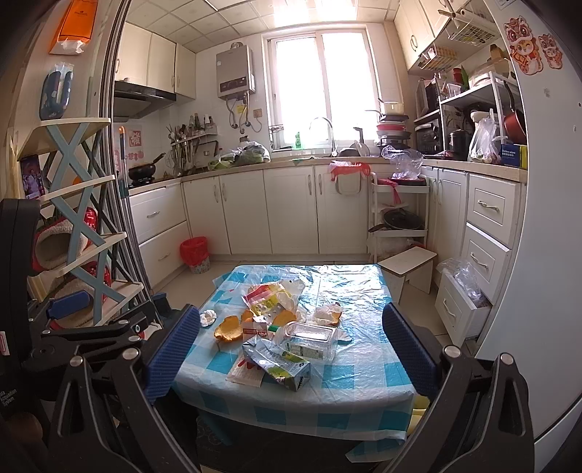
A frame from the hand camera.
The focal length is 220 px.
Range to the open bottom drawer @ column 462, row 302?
Roughly 65.4 cm.
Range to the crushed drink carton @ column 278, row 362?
Roughly 34.5 cm.
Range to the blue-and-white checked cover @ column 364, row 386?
Roughly 30.2 cm.
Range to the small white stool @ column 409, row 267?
Roughly 98.9 cm.
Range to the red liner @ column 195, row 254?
Roughly 165.2 cm.
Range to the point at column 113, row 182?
Roughly 60.3 cm.
